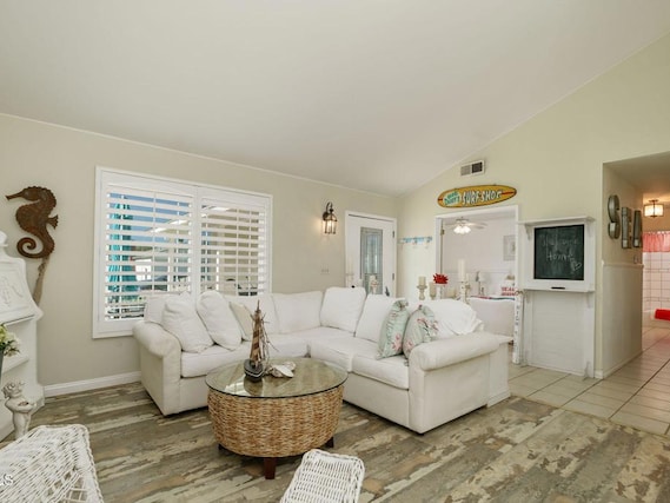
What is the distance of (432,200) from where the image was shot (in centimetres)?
612

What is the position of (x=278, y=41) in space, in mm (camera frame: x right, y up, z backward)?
(-444, 1654, -2991)

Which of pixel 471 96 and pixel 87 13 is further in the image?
pixel 471 96

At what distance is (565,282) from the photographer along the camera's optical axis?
4.49 m

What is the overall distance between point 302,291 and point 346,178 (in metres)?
1.79

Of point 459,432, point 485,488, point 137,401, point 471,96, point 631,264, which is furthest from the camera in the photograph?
point 631,264

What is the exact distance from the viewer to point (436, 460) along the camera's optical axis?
243 centimetres

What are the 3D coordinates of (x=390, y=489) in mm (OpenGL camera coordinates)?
(311, -1330, -2114)

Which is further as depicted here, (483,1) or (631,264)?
(631,264)

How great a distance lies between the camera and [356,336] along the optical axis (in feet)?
13.3

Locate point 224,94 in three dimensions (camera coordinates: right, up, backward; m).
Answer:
(-1.01, 1.44, -3.48)

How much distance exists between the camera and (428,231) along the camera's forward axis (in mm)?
6198

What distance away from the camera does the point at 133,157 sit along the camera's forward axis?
3.99 meters

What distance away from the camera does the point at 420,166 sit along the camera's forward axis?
5669 mm

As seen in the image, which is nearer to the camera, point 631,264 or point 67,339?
point 67,339

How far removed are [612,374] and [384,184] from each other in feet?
12.8

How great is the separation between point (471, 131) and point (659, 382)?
11.9ft

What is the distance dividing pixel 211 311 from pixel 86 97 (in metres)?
2.12

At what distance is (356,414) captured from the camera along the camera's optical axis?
318cm

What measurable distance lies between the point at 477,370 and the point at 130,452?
2.64 metres

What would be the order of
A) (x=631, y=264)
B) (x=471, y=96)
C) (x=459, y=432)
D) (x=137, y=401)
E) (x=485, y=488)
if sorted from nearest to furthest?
(x=485, y=488) → (x=459, y=432) → (x=137, y=401) → (x=471, y=96) → (x=631, y=264)

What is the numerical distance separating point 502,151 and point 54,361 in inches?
225

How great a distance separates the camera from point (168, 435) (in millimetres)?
2774
